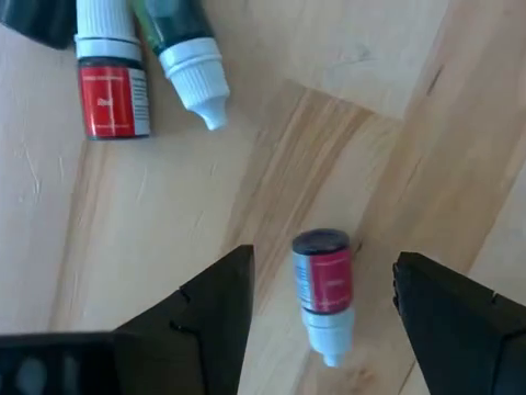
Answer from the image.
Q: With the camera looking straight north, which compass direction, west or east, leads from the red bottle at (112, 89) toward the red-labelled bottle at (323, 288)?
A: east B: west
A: A: east
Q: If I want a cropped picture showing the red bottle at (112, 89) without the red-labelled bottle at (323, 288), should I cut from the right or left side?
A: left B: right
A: B: right
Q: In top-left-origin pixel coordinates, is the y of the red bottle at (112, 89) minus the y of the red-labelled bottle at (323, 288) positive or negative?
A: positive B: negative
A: B: negative
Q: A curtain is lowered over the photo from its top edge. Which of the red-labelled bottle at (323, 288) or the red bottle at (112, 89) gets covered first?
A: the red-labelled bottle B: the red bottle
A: B: the red bottle
